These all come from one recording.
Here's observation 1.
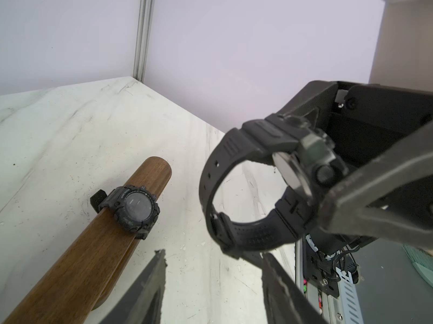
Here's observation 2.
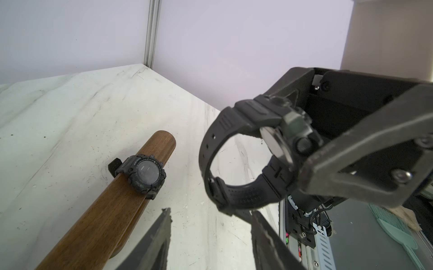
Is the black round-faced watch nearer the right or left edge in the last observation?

Left

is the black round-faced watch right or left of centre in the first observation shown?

Left

